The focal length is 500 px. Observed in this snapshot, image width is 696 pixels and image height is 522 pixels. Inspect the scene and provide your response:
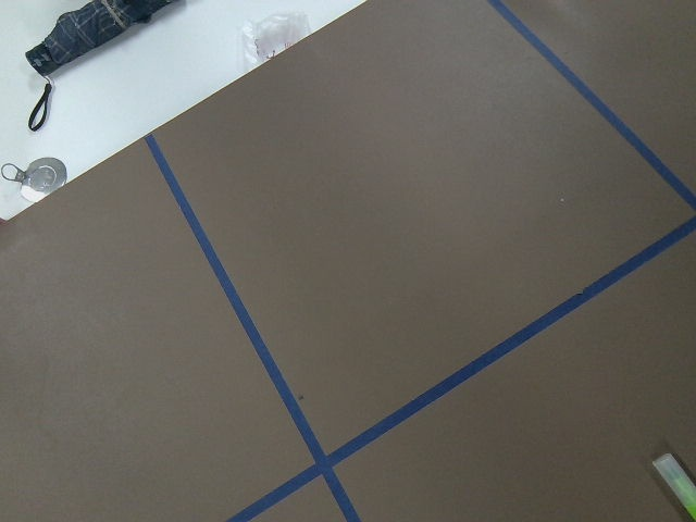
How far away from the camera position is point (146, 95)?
2.355 ft

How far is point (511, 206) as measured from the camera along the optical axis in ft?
1.575

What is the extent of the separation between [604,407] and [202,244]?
1.309ft

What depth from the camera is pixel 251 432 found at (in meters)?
0.453

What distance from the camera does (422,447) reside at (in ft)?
1.406

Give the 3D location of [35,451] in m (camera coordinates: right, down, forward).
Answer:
(-0.297, 0.179, 0.477)

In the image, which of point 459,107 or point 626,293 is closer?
point 626,293

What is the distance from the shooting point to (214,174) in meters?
0.540

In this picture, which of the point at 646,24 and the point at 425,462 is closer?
the point at 425,462

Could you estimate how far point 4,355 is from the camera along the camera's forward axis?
1.682 feet

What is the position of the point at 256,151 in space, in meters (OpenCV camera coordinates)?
(-0.098, -0.120, 0.541)

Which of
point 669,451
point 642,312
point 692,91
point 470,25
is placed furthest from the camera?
point 470,25

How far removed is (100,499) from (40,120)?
550 millimetres

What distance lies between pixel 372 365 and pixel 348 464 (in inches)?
3.39

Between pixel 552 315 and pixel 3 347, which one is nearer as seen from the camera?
pixel 552 315

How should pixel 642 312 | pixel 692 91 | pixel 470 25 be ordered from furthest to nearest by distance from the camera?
pixel 470 25
pixel 692 91
pixel 642 312

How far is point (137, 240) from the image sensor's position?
0.529 metres

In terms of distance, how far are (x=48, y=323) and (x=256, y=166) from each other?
0.876 ft

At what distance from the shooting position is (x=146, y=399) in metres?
0.477

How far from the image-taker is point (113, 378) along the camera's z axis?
488 millimetres

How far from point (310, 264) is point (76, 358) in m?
0.250

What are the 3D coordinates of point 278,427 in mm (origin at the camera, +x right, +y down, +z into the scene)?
(-62, 147, 451)

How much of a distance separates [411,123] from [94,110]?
0.479 metres
